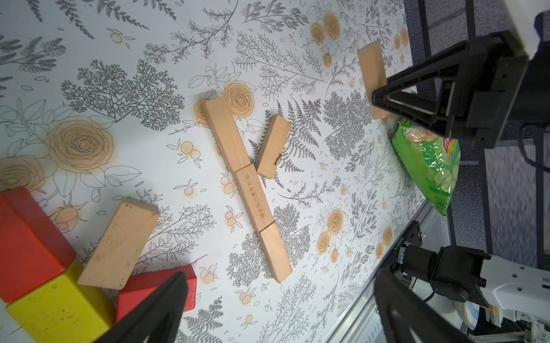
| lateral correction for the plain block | left |
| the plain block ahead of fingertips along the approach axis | 4.6 centimetres |
